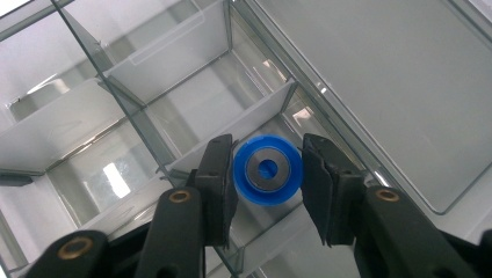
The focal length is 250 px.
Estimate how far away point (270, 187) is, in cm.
8.9
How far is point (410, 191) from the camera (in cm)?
13.1
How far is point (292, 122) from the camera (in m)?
0.140
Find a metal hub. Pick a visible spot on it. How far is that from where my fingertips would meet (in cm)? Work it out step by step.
Where the fingertips would meet: at (265, 158), depth ≈ 11.2 cm
Metal hub: at (267, 153), depth ≈ 9.0 cm
Ahead = object depth − fingertip depth = 9.0 − 11.2 = -2.2 cm
Right of the fingertips ≈ -0.1 cm
Down from the fingertips ≈ -0.3 cm
Total distance = √(ahead² + right² + down²) = √((-2.2)² + (-0.1)² + (-0.3)²) = 2.2 cm
